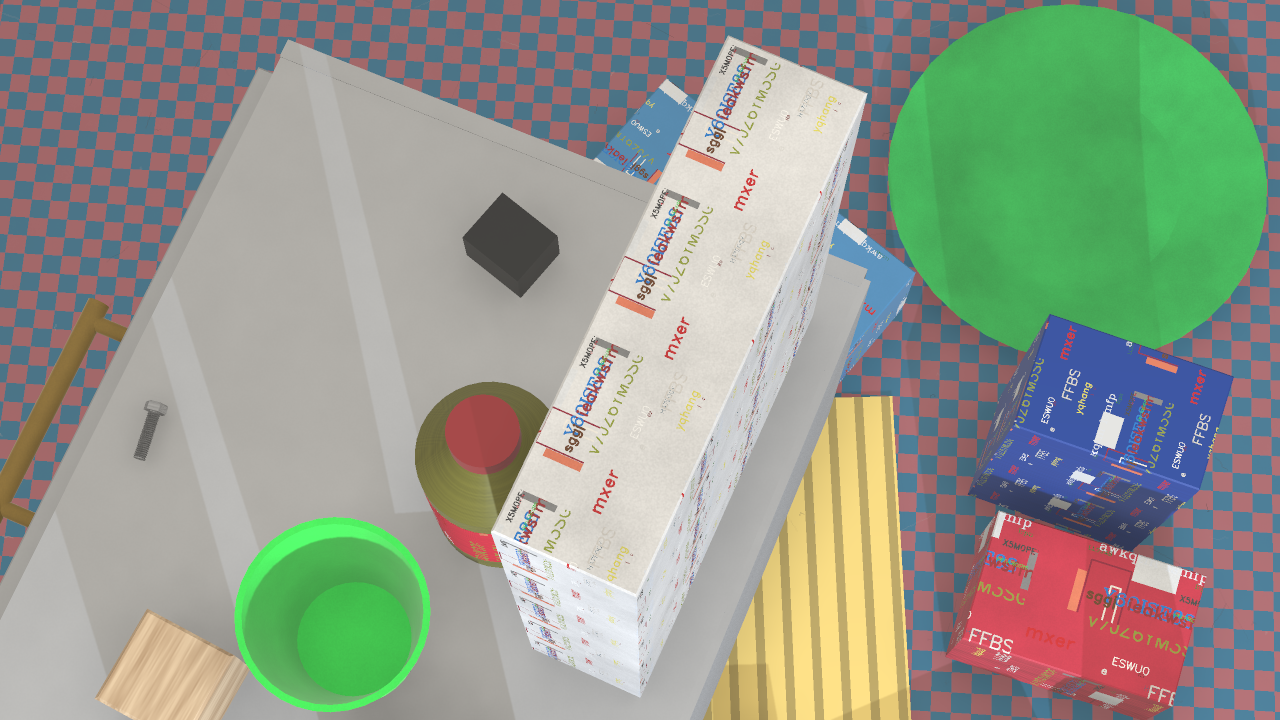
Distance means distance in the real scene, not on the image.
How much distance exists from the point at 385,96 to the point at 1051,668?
1.525 ft

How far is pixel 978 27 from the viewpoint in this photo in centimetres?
136.2

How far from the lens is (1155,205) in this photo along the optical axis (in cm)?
134.6

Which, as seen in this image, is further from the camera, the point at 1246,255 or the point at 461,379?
the point at 1246,255

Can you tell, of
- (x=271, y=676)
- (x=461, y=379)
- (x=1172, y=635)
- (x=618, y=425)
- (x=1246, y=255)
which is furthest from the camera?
(x=1246, y=255)

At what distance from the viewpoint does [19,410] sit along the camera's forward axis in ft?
4.330

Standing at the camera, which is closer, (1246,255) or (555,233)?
(555,233)

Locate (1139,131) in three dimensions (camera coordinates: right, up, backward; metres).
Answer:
(0.300, 0.137, -1.358)

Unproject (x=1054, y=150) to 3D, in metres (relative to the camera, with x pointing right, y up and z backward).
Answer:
(0.248, 0.125, -1.355)

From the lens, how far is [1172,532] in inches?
51.09

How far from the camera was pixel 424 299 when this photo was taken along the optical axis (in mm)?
1063

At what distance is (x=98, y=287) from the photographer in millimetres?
1339

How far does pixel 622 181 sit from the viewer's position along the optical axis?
1078 mm

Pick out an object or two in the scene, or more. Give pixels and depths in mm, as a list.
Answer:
- plate [1077,177]: 1351 mm

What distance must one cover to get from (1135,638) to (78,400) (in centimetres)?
61.6

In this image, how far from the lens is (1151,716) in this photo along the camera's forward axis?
1.248 meters

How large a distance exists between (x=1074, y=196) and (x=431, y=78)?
0.393 m

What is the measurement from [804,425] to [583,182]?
0.517 feet
